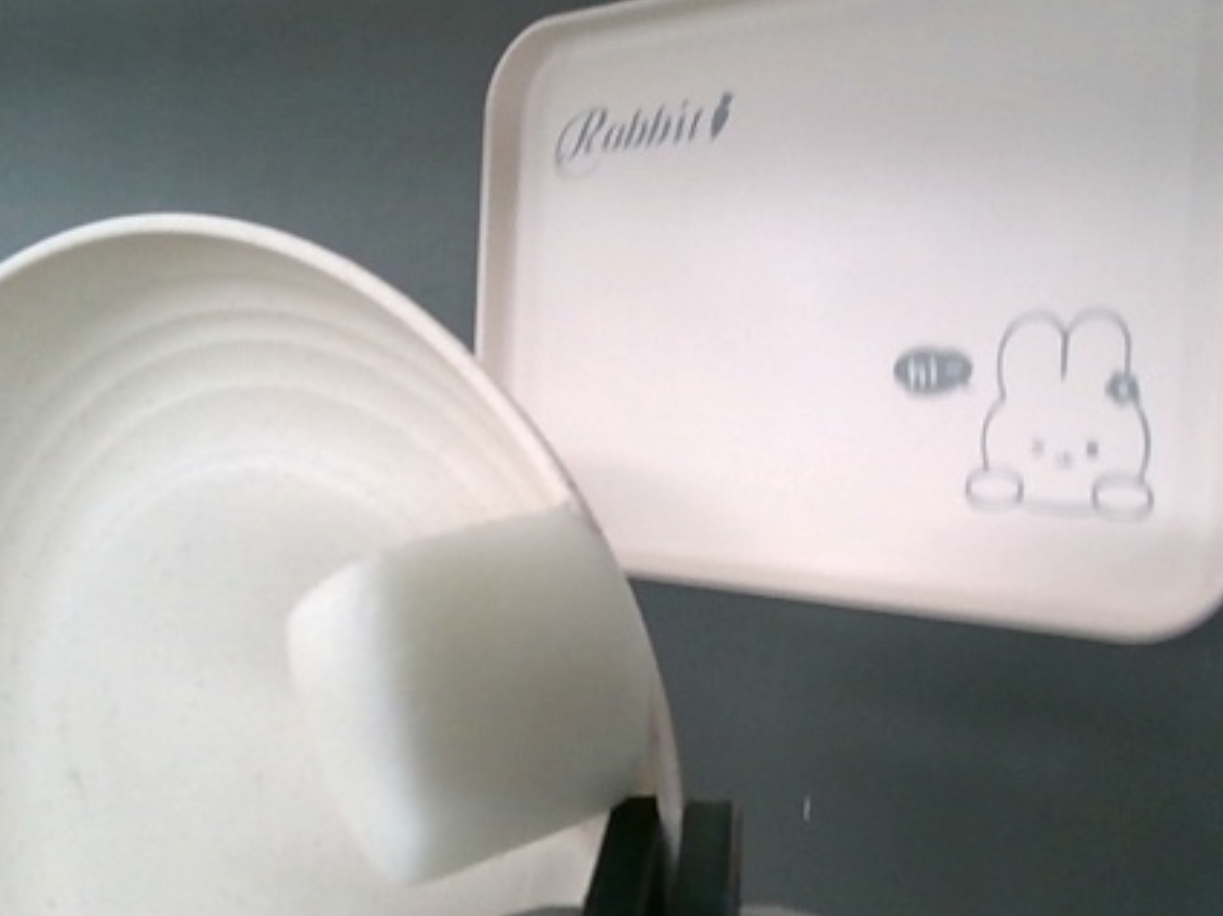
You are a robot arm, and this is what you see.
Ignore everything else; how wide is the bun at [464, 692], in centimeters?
about 4.4 cm
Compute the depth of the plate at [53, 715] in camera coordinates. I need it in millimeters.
about 210 mm
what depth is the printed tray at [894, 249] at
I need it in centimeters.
about 38.7 cm
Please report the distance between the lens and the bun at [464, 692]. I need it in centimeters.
about 13.8 cm
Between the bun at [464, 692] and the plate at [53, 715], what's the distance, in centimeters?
about 12.1 cm
